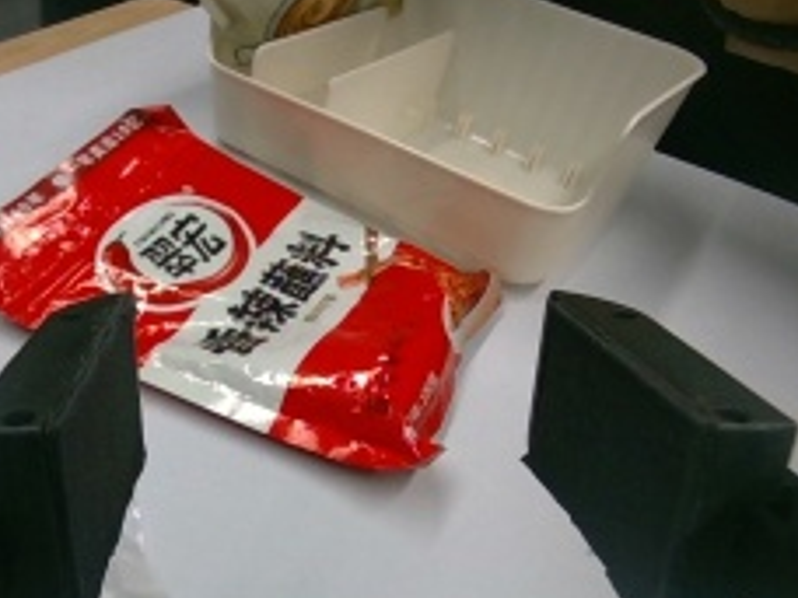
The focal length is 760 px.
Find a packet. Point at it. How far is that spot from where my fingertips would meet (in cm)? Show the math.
Where the fingertips would meet: at (323, 352), depth: about 10.8 cm
Packet: at (309, 323), depth: about 32.2 cm
Forward = object depth - fingertip depth = 32.2 - 10.8 = 21.4 cm
Right of the fingertips: about 0.4 cm
Down from the fingertips: about -2.1 cm
Straight-line distance = sqrt(forward^2 + right^2 + down^2) = sqrt(21.4^2 + 0.4^2 + (-2.1)^2) = 21.5 cm
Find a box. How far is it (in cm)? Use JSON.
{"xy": [467, 113], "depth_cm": 47.0}
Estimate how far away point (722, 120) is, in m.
0.523
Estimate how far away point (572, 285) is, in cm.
39.1
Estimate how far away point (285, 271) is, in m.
0.353
